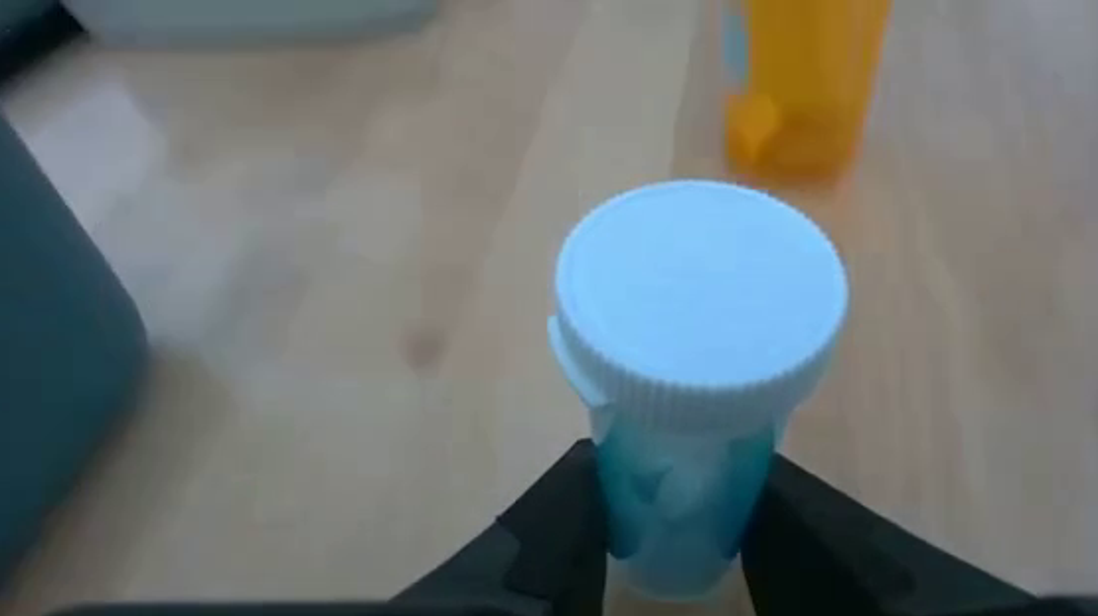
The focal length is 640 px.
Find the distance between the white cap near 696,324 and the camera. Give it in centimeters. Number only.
5.5
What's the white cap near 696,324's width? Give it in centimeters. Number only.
2.5
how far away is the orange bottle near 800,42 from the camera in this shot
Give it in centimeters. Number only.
14.5
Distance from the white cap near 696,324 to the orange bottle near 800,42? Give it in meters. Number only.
0.119
